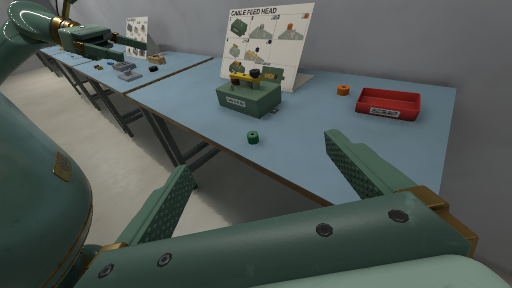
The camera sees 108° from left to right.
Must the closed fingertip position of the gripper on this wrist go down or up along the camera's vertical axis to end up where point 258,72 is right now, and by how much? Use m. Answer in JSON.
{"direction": "up", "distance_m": 0.234}

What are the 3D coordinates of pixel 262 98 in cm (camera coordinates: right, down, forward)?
(2.0, -14.1, 58.1)

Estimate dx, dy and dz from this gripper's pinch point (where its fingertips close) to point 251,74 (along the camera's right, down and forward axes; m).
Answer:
(-0.014, -0.229, 0.433)

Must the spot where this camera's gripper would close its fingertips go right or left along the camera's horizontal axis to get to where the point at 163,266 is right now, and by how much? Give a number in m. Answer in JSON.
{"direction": "left", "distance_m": 0.028}

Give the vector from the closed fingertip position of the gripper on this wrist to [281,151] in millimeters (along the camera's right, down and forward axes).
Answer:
(65, 8, 328)

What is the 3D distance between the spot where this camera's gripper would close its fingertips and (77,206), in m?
0.264

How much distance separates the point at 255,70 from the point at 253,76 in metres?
0.024

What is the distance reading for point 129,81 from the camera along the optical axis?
109.3 cm

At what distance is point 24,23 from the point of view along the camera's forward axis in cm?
41.4

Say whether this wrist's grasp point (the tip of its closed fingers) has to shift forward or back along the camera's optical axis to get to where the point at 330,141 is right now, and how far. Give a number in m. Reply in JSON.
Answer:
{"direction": "back", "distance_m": 0.020}

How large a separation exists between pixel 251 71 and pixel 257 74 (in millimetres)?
22

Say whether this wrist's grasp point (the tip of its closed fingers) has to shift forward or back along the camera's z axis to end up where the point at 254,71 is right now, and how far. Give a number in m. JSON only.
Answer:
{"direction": "forward", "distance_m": 0.431}

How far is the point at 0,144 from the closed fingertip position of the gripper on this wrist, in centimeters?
26.7

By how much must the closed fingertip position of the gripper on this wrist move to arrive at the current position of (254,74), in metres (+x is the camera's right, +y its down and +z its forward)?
(-0.005, -0.227, 0.429)

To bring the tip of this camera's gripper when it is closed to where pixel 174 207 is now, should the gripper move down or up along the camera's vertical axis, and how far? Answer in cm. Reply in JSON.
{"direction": "down", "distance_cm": 3.0}

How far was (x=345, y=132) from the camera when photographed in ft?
1.662

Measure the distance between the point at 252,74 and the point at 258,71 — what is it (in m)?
0.021

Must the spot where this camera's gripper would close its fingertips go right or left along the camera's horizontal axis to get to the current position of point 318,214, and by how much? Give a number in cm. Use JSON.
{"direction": "right", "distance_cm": 2.0}

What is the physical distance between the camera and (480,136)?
0.650m

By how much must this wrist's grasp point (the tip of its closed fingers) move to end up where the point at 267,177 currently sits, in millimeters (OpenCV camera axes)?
(89, 247, 1296)
